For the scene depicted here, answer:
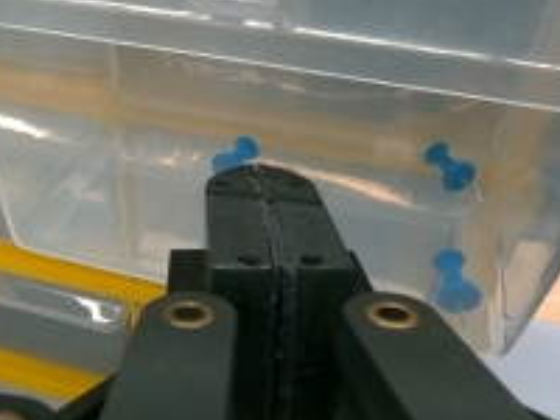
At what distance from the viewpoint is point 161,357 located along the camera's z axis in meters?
0.065

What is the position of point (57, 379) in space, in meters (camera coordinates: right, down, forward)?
(-0.121, 0.092, 0.323)

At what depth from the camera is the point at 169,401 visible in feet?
0.193

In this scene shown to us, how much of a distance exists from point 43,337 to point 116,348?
0.044 m

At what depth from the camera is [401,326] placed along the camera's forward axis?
0.246 feet

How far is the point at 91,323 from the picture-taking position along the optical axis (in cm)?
27.0

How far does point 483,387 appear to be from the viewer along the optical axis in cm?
6.5

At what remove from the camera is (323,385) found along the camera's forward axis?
0.088 m

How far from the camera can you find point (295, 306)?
8.4 centimetres

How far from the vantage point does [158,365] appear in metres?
0.064

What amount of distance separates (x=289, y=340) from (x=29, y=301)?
220 millimetres

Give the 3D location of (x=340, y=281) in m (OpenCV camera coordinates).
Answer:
(0.008, 0.010, 0.085)

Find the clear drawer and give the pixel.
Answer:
(312, 26)
